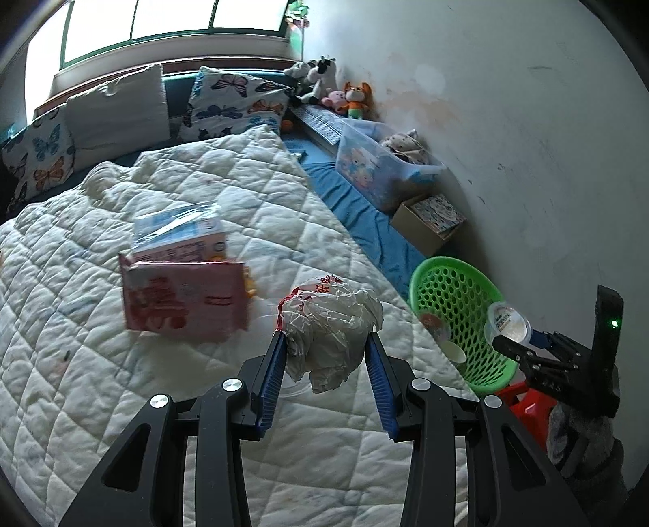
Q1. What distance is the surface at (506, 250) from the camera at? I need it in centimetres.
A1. 81.0

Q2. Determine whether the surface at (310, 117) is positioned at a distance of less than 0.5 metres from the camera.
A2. No.

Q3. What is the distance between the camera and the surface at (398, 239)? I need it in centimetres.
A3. 89.3

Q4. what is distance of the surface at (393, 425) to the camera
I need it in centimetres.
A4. 6.5

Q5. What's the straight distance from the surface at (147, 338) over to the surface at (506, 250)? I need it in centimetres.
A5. 111.1

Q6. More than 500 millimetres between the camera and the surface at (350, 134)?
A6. Yes.

